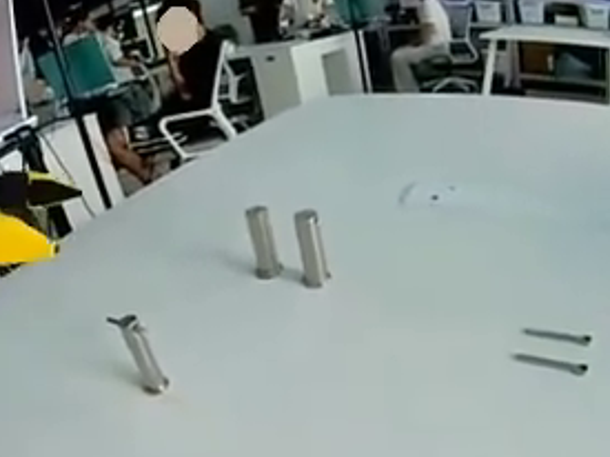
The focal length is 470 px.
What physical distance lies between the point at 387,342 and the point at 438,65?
4.52 m

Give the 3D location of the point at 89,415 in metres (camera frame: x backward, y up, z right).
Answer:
(-0.296, -0.134, -0.154)

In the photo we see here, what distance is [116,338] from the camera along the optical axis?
382 mm

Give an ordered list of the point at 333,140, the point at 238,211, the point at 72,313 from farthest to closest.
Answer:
1. the point at 333,140
2. the point at 238,211
3. the point at 72,313

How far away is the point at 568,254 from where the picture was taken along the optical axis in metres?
0.39

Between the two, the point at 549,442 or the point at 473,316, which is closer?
the point at 549,442

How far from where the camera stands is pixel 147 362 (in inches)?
11.86

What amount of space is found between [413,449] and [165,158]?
94.53 inches

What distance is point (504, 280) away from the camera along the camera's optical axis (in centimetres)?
36.8

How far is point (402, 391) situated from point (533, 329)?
0.11 m

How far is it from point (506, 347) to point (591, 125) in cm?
62.7

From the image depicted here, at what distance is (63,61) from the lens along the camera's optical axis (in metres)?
1.68

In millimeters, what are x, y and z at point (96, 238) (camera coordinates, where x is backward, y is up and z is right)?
(-605, -9, -285)

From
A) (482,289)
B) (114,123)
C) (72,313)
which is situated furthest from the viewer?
(114,123)

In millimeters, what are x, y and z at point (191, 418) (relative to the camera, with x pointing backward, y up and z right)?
(-285, -124, -73)

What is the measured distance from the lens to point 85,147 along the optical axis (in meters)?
1.88

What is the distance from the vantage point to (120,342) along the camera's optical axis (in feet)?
1.23

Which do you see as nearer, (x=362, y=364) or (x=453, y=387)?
(x=453, y=387)

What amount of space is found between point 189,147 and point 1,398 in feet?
7.21

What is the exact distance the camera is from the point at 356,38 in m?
3.89

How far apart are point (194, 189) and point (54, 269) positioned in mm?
246

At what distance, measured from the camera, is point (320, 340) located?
1.116ft

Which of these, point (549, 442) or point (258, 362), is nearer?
point (549, 442)
